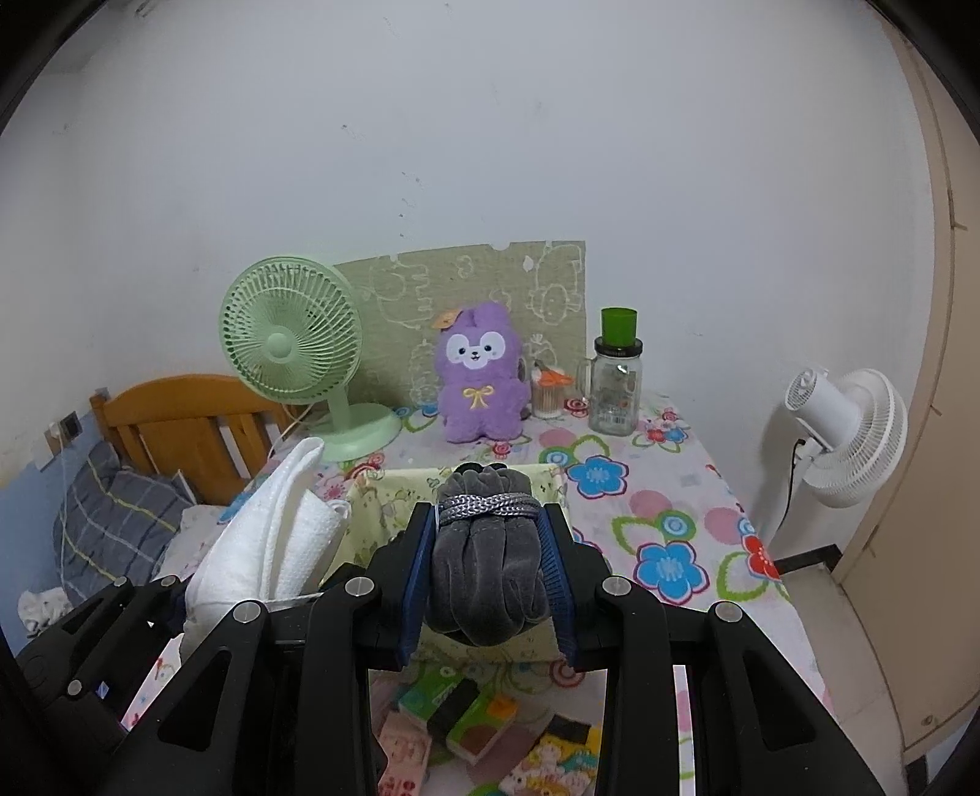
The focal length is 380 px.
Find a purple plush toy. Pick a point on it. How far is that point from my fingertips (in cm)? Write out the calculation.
Where the fingertips would meet: pixel (490, 523), depth ~ 12.9 cm
Purple plush toy: pixel (484, 396), depth ~ 55.0 cm
Ahead = object depth - fingertip depth = 55.0 - 12.9 = 42.1 cm
Right of the fingertips ~ -0.5 cm
Down from the fingertips ~ -7.0 cm
Distance = sqrt(ahead**2 + right**2 + down**2) = sqrt(42.1**2 + (-0.5)**2 + (-7.0)**2) = 42.7 cm
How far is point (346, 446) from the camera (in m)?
0.57
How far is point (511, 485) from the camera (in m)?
0.12
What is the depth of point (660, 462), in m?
0.48
